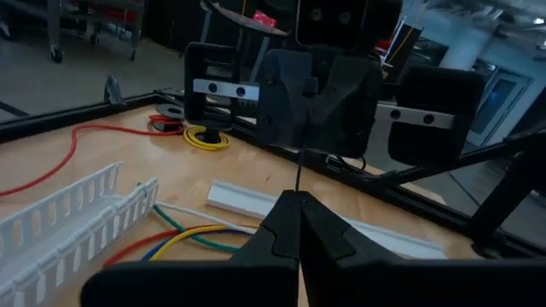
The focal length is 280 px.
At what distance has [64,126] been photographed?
40.2 centimetres

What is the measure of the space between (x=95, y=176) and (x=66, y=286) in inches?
4.03

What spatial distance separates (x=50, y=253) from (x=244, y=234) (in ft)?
0.628

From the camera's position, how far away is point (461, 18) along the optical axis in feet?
13.527

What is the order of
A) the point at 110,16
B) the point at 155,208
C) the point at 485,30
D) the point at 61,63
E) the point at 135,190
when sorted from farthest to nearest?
1. the point at 485,30
2. the point at 110,16
3. the point at 61,63
4. the point at 155,208
5. the point at 135,190

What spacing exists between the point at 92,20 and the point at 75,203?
12.923ft

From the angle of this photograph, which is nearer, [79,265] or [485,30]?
[79,265]

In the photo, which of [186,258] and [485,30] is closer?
[186,258]

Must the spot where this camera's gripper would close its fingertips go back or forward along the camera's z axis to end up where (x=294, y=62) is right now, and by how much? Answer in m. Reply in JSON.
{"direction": "forward", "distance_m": 0.053}

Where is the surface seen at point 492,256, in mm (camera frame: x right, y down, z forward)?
(396, 182, 496)

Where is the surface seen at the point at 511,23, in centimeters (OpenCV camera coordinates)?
(347.3, -194.5, 401.6)

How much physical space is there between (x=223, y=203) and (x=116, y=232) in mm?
137

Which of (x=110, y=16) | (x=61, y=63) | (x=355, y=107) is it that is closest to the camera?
(x=355, y=107)

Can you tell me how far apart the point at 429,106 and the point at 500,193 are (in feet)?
1.578

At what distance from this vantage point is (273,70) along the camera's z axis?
167 mm

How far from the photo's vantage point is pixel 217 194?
38.6 centimetres

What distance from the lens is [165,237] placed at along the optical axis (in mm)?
288

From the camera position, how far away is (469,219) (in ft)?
1.843

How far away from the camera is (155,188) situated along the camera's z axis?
299mm

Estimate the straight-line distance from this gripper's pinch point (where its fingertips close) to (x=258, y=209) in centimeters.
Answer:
28.3

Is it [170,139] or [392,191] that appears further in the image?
[392,191]

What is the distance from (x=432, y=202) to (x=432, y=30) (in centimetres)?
470.4

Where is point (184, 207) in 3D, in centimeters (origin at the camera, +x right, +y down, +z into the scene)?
(-11.1, 6.4, 34.0)

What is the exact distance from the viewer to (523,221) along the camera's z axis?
292.5 centimetres

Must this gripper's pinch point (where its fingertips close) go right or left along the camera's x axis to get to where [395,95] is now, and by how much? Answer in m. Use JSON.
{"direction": "right", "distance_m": 0.068}

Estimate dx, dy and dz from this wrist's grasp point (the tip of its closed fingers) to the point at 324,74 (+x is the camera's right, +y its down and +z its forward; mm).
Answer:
(19, -67, 52)

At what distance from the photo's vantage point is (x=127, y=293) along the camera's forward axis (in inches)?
1.42
